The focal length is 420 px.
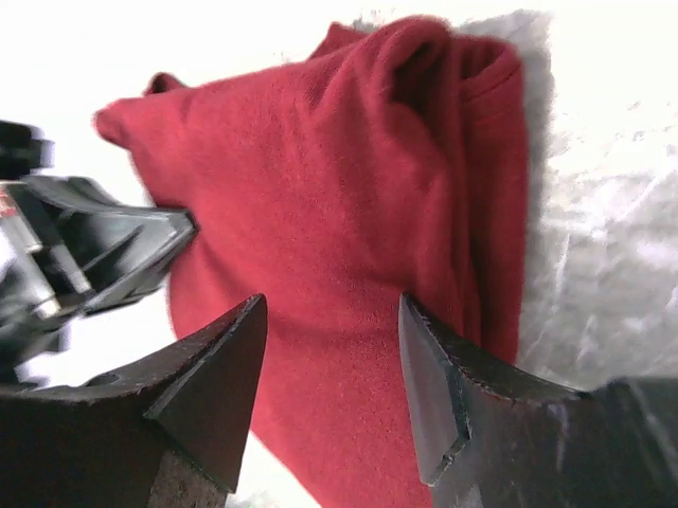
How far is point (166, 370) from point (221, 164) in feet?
0.355

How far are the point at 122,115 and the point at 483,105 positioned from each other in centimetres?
19.3

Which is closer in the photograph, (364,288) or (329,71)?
(329,71)

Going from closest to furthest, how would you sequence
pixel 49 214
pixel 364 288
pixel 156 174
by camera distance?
pixel 364 288, pixel 156 174, pixel 49 214

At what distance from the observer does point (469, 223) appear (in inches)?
4.60

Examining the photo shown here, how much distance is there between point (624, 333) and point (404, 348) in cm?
6.1

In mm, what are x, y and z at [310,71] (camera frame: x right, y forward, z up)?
(-10, 116, 50)

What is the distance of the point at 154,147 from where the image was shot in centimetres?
20.8

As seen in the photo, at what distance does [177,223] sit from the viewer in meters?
0.255

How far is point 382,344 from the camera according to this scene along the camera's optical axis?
150mm

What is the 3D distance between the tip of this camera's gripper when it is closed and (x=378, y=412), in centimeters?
4.4

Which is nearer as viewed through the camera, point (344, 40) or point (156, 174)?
point (344, 40)

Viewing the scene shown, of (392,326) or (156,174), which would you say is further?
(156,174)

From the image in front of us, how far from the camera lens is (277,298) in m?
0.189

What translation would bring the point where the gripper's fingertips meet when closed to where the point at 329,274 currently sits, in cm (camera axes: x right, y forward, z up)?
(-0.1, 0.7, 1.0)

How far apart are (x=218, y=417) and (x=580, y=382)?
98 mm

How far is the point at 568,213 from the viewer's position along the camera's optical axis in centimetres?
10.4

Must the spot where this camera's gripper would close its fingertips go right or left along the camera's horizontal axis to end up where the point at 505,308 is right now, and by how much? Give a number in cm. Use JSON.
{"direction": "right", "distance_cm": 5.2}

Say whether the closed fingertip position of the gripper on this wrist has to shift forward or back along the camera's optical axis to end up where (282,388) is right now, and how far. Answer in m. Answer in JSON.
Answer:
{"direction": "forward", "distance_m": 0.040}

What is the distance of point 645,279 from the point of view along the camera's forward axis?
0.097 meters

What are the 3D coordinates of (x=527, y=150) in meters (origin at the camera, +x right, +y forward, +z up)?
(0.046, 0.105, 0.026)

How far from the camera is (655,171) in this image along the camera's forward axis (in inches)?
3.48

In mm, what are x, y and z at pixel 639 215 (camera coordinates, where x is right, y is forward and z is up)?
(66, 93, 8)

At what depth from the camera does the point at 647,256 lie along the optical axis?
9.5cm

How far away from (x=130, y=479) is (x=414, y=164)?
8.6cm

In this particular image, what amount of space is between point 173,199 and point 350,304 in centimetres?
15.5

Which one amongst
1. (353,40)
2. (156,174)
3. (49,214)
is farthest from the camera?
(49,214)
